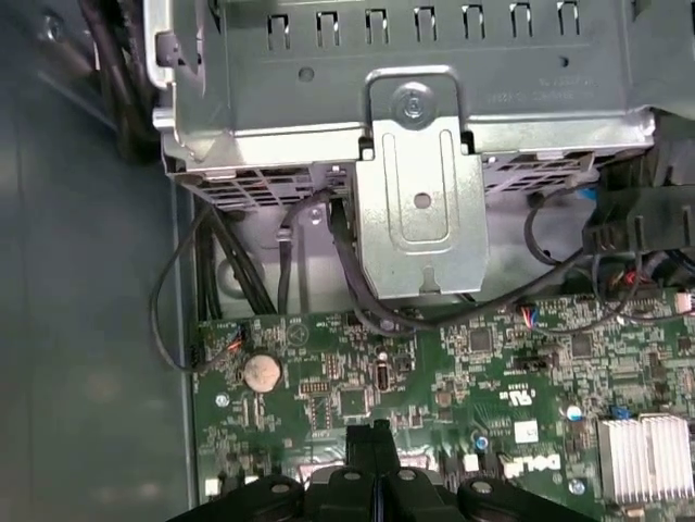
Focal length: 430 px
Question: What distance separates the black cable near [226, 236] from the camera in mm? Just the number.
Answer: 247

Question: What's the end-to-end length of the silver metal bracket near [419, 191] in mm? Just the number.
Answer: 86

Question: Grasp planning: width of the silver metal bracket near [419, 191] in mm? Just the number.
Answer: 48

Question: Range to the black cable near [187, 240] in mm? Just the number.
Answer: 219

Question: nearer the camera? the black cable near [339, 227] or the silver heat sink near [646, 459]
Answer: black cable

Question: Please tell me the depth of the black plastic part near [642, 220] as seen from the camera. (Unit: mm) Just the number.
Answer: 171

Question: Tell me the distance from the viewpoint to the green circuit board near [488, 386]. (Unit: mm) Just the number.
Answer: 242

